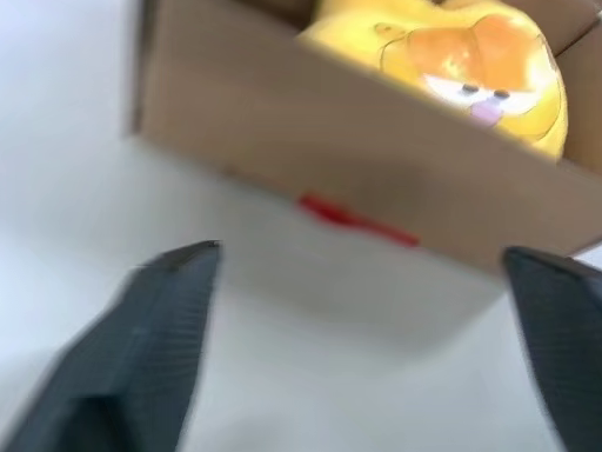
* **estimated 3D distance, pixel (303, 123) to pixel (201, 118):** 3.0 cm
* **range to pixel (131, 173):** 13.9 cm
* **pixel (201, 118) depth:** 13.3 cm
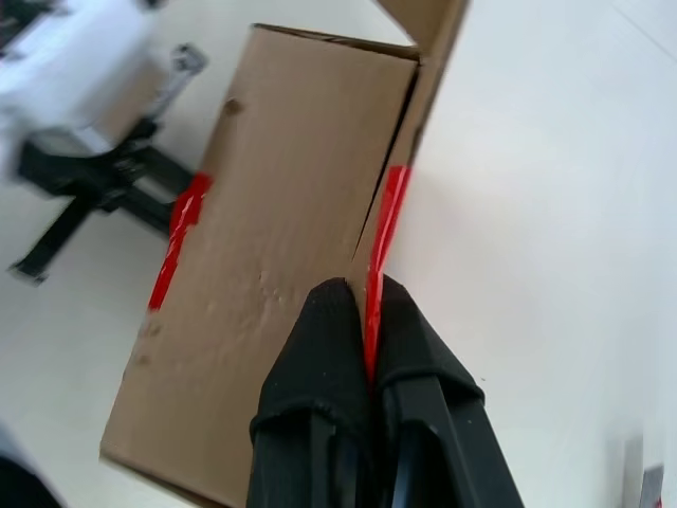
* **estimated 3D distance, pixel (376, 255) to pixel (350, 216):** 2.8 cm
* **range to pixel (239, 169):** 12.6 cm
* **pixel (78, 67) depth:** 9.8 cm
